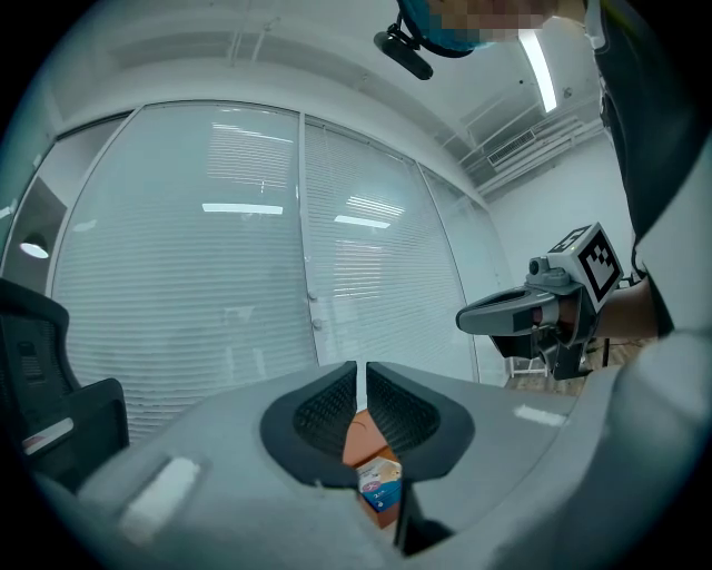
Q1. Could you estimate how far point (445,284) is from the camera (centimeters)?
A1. around 105.4 centimetres

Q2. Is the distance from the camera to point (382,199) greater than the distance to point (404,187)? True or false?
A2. false

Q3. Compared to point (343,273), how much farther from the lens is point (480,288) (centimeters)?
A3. around 64.2 centimetres

